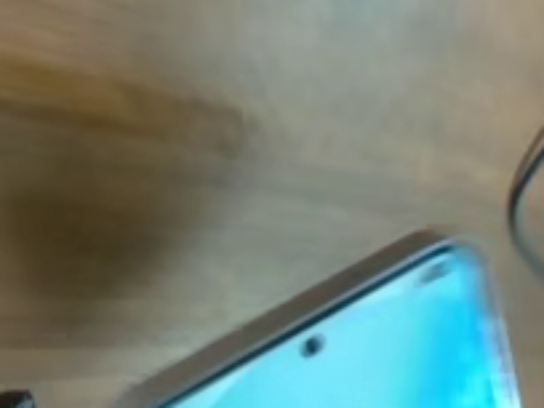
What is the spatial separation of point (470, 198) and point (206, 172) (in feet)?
0.404

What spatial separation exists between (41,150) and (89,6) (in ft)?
0.133

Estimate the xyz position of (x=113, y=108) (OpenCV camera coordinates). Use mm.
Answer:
(-40, -25, 232)

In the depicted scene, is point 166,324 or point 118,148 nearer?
point 118,148

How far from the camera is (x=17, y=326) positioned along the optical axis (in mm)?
262

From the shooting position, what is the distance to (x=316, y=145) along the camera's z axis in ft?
0.906

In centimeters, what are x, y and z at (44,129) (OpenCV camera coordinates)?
(-5.6, -1.9, 22.7)

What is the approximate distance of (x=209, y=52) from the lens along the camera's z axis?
0.773 ft

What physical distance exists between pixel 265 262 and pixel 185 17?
102 millimetres

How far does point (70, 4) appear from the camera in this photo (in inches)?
8.23

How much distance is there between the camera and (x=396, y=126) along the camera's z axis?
0.289m

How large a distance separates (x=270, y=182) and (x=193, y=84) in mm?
50

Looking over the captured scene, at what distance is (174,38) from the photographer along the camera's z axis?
228mm

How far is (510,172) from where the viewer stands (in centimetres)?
33.9

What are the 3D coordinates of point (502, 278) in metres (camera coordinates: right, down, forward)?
(0.105, 0.034, 0.387)

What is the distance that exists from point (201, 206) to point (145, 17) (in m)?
0.068

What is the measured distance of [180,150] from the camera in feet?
0.824

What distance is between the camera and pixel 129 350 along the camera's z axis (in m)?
0.292
